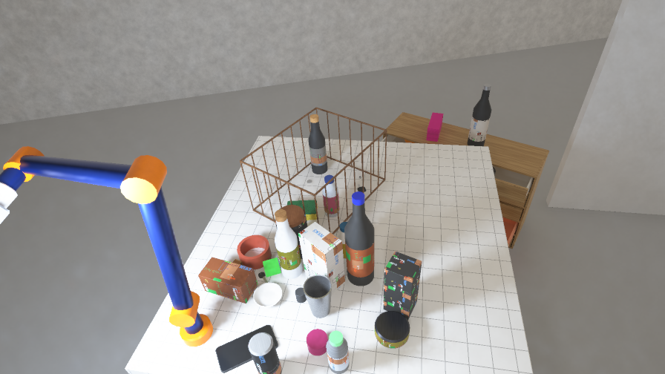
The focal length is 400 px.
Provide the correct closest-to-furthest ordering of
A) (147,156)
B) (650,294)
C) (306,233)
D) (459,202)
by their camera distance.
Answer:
(147,156) < (306,233) < (459,202) < (650,294)

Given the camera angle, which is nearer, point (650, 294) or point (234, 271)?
point (234, 271)

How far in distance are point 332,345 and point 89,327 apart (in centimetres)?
146.4

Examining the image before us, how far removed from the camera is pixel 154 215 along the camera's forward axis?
0.72 metres

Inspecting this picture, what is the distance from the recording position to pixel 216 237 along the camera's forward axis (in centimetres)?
127.6

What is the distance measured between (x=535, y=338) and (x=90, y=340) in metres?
1.88

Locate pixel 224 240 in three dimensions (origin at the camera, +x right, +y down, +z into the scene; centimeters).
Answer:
(-34.3, 17.1, 126.1)

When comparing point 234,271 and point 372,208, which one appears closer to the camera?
point 234,271

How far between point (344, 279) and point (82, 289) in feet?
5.07

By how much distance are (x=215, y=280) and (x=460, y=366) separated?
25.29 inches

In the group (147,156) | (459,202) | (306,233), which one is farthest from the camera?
(459,202)

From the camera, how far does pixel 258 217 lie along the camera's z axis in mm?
1334

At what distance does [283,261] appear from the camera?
1.09 m

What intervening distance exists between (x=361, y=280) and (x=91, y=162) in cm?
69.8

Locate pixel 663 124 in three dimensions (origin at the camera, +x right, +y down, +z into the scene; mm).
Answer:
(1467, -278, 1760)

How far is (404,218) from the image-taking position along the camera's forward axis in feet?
4.21

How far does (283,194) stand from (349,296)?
488 mm

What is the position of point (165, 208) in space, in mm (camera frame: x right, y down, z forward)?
(-309, 41, 737)

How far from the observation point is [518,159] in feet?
5.80

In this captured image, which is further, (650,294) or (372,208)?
(650,294)

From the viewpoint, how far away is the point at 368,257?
1.03 metres

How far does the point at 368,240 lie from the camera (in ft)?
3.23

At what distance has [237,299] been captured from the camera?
1080mm
